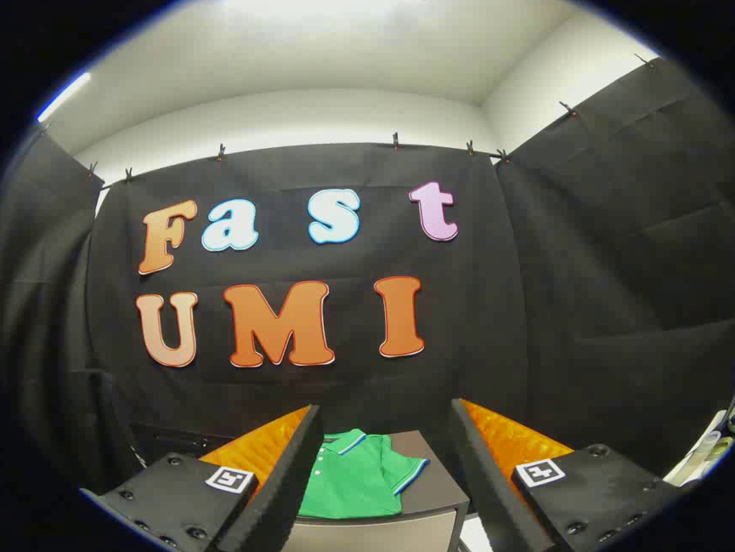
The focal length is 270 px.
Question: Nearer to camera: point [426, 254], or the small green polo shirt @ [356, 480]? Tell me briefly.
Answer: the small green polo shirt @ [356, 480]

Question: What is the distance between the camera and point [164, 323] (millimetres)? Tell me briefly.
Answer: Roughly 910 mm.

Question: What depth would a depth sensor at the camera report for point [518, 311] (millimetres)? Tell me briefly.
Answer: Close to 1160 mm.

Question: Compare the depth of point [405, 122] and point [479, 251]. Which is farther? Tell me briefly.
Answer: Point [405, 122], it's more distant.

